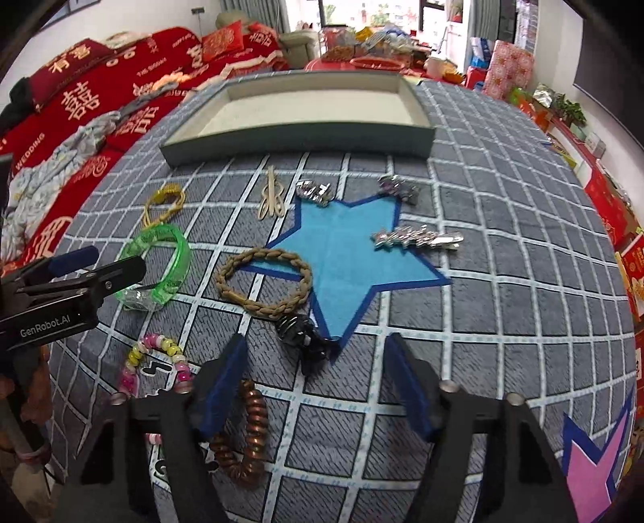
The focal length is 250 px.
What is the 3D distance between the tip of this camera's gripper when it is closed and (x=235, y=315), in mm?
52

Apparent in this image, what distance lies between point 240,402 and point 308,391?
3.8cm

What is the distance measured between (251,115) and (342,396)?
1.109 ft

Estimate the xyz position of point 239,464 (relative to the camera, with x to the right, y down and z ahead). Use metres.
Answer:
(-0.039, 0.096, 0.094)

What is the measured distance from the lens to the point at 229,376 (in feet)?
0.294

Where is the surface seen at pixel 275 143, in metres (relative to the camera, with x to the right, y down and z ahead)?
(-0.037, -0.125, 0.211)

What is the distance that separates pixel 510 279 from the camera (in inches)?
5.33

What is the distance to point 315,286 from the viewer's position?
149 millimetres

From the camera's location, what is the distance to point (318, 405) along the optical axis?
11.4cm

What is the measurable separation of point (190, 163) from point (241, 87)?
0.205 metres

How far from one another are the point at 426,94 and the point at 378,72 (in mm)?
90

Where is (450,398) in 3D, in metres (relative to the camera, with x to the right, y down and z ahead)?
(0.045, 0.041, 0.066)

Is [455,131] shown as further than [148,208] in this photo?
Yes

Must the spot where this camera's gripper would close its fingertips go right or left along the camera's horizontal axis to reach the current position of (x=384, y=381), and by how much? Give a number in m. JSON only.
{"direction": "right", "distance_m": 0.035}

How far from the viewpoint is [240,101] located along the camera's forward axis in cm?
32.3

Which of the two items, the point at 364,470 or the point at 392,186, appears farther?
the point at 392,186

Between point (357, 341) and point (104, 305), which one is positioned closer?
point (357, 341)

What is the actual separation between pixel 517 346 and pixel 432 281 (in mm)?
75

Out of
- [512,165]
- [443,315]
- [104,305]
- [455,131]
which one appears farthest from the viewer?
[455,131]

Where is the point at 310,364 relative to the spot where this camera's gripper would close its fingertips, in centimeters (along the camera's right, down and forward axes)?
(-0.3, 1.0, -0.7)

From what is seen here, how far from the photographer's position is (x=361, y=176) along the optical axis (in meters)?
0.194

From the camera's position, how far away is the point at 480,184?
0.597 ft

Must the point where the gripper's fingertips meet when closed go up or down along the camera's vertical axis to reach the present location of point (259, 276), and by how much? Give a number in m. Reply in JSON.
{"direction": "up", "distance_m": 0.036}

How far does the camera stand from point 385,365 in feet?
0.397

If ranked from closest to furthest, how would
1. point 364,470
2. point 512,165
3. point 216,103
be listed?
point 364,470
point 512,165
point 216,103

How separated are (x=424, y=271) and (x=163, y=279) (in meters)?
0.174

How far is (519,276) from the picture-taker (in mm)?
135
